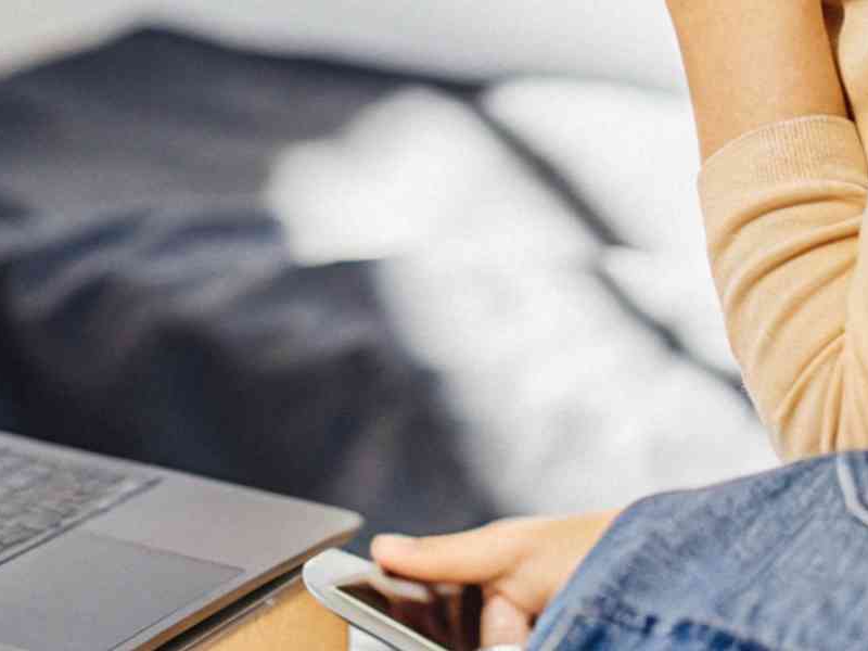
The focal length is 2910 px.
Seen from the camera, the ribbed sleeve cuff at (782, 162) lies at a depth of 1.33 metres.
